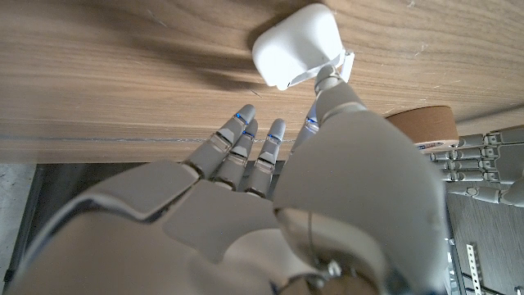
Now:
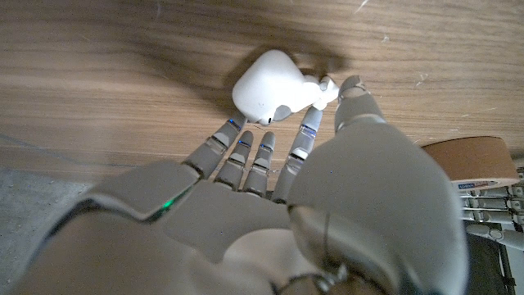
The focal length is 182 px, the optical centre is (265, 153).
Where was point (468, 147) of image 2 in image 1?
[429, 114]
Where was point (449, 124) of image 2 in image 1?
[422, 94]
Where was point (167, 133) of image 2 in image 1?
[145, 97]
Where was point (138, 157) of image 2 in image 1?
[98, 128]
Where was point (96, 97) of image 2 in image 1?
[49, 43]
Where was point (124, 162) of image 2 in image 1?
[75, 135]
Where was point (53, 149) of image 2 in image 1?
out of view
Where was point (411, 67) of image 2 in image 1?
[418, 36]
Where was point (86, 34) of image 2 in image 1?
out of view
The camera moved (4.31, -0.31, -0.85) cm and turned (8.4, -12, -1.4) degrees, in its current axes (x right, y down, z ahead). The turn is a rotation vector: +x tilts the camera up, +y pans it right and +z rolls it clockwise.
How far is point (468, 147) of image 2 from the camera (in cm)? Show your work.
In image 1: (429, 114)
Lens distortion: small
With the camera's turn undone = (429, 114) rotated by (-8.4, 12, 1.4) degrees = (511, 140)
Shift in x = 511 - 468 = 43 px
Pixels from centre = 511 - 265 = 246 px
Depth = (focal length * move right - pixels from centre * move ahead) / shift = (182 * 4.31 - 246 * (-0.85)) / 43 = (784.42 - (-209.1)) / 43 = 993.52 / 43 = 23.1 cm
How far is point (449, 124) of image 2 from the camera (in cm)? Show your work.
In image 1: (422, 94)
Lens distortion: small
With the camera's turn undone = (422, 94) rotated by (-8.4, 12, 1.4) degrees = (497, 117)
Shift in x = 497 - 449 = 48 px
Pixels from centre = 497 - 265 = 232 px
Depth = (focal length * move right - pixels from centre * move ahead) / shift = (182 * 4.31 - 232 * (-0.85)) / 48 = (784.42 - (-197.2)) / 48 = 981.62 / 48 = 20.5 cm
